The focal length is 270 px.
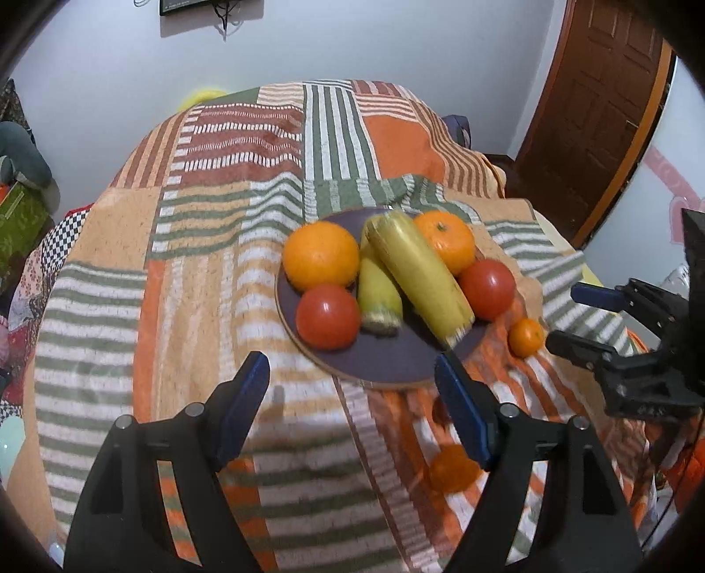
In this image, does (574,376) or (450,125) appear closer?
(574,376)

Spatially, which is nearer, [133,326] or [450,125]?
[133,326]

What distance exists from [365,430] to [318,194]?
0.881 feet

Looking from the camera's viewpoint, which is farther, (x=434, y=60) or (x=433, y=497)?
(x=434, y=60)

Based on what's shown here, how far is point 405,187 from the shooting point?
0.333 metres

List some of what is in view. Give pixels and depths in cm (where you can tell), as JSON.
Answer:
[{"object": "wooden door", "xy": [595, 110]}, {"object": "dark purple plate", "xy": [379, 362], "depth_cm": 19.3}, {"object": "small orange", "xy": [525, 337], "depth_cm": 19.1}, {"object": "striped patchwork cloth", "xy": [198, 309], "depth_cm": 22.0}]

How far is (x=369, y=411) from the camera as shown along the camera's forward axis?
172mm

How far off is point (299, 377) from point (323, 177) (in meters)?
0.259

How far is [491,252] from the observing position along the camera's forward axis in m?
0.278

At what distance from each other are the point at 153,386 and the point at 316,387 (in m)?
0.136

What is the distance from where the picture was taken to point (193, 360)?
0.613ft

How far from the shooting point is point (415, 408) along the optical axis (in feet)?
0.567

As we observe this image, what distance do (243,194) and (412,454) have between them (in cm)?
30.8

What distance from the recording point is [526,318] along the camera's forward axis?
20.3cm

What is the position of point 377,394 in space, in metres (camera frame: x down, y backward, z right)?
(0.077, -0.178, 0.016)

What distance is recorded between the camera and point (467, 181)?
40.9cm

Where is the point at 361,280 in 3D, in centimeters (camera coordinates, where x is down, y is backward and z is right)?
(-0.3, -21.4, 0.6)

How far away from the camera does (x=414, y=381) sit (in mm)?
178
